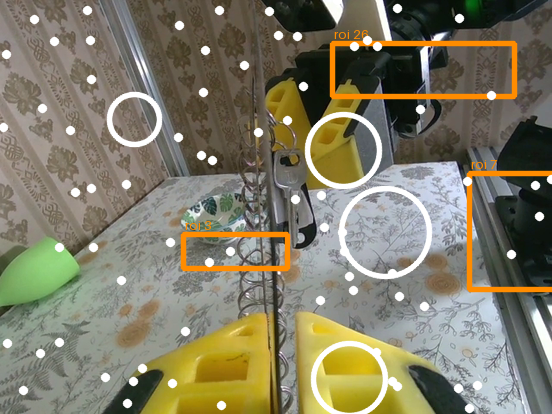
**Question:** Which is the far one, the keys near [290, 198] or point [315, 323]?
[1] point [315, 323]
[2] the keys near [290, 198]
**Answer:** [2] the keys near [290, 198]

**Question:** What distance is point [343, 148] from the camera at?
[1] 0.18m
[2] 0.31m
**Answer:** [1] 0.18m

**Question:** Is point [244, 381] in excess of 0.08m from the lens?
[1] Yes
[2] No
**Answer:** [2] No

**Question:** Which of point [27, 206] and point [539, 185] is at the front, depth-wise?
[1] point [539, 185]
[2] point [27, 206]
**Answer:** [1] point [539, 185]

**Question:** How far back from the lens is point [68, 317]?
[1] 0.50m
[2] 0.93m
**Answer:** [1] 0.50m

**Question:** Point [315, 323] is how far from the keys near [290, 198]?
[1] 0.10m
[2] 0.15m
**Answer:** [1] 0.10m

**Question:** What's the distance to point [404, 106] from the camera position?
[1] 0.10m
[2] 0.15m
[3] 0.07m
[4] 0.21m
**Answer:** [4] 0.21m

